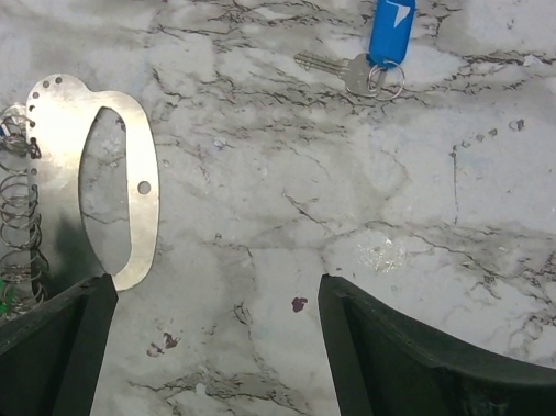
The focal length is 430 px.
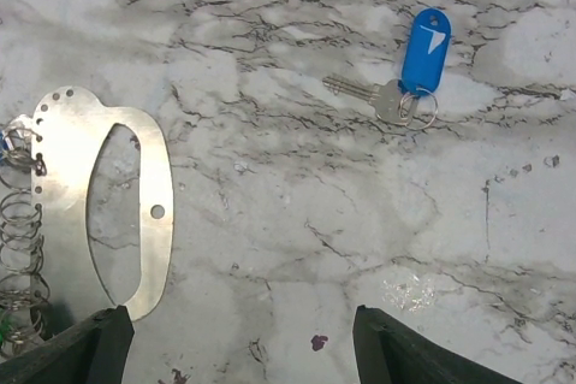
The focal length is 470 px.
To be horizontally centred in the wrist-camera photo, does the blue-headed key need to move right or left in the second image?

left

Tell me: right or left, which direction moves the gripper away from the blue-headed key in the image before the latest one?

left

